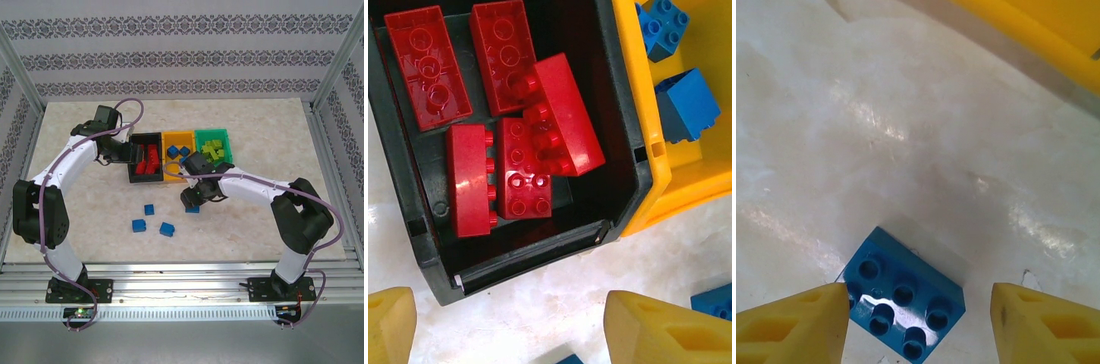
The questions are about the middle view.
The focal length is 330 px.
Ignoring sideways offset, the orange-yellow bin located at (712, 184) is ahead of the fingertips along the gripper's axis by 12.9 cm.
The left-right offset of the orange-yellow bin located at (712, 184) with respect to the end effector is 13.7 cm right.
